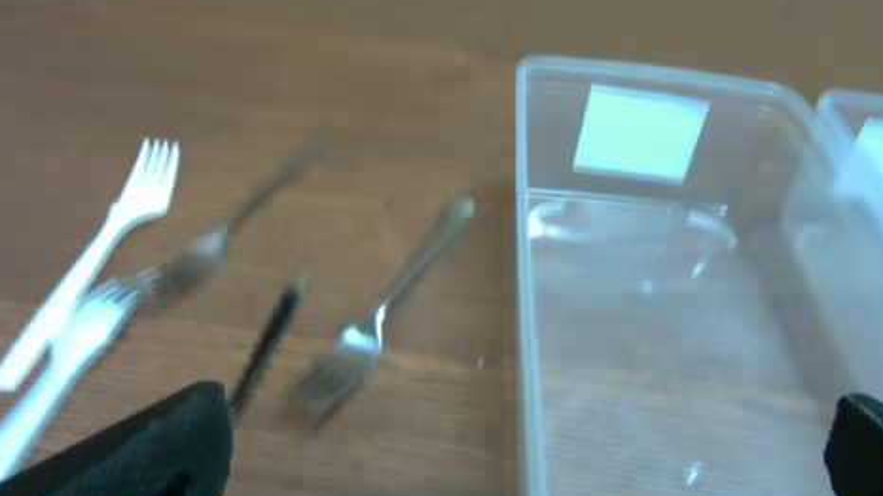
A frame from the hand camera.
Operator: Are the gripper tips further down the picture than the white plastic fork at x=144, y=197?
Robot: yes
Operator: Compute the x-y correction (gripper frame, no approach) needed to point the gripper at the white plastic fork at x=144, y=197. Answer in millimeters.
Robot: left by 241 mm, down by 96 mm
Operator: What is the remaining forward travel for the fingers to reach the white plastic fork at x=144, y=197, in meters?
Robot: 0.269 m
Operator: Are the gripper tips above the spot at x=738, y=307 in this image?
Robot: no
